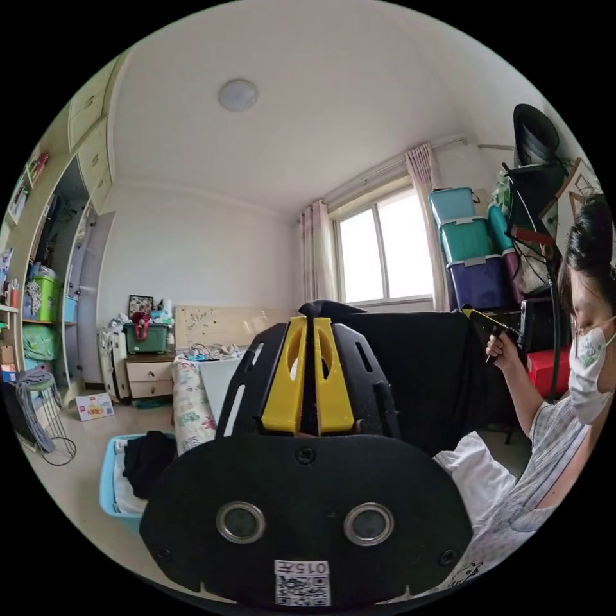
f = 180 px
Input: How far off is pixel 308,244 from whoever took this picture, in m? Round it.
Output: 4.5 m
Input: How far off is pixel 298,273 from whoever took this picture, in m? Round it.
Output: 4.8 m
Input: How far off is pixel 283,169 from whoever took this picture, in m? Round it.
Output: 3.2 m
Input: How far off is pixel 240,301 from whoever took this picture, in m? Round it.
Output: 4.0 m
